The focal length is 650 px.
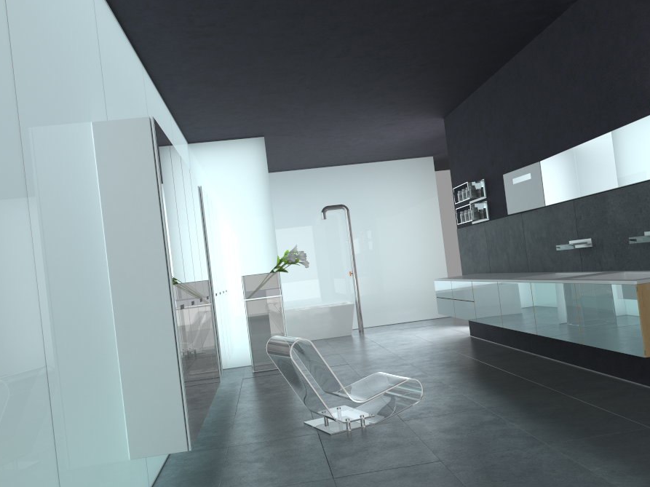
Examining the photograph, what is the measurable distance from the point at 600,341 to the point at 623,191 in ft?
5.12

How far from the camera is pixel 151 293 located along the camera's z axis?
4.25 m

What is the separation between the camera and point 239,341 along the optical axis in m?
10.7

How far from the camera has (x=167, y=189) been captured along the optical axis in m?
4.59

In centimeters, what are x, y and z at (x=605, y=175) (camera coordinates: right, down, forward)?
(269, -65, 616)

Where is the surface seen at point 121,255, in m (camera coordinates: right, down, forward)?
(-1.33, 0.08, 4.24)

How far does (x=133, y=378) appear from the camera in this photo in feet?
13.8

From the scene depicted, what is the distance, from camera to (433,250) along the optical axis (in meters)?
15.0

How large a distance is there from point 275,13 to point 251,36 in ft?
1.82

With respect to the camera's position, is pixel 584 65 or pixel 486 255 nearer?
pixel 584 65

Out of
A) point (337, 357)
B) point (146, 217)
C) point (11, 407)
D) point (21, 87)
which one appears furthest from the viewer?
point (337, 357)

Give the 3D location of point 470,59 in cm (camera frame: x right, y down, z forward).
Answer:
(179, -226, 794)

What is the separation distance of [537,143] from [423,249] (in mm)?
7441

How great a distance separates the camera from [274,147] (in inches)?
471

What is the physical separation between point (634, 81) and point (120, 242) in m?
4.48

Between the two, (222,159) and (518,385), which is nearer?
(518,385)

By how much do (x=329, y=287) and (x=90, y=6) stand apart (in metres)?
10.5

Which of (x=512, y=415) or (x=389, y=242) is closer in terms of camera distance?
(x=512, y=415)

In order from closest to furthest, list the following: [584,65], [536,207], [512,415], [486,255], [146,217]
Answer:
[146,217] < [512,415] < [584,65] < [536,207] < [486,255]

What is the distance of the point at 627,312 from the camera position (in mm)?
4744

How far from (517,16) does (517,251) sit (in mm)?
3151

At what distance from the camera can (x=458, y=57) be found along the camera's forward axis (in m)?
7.82

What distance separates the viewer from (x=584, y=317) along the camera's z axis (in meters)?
5.42
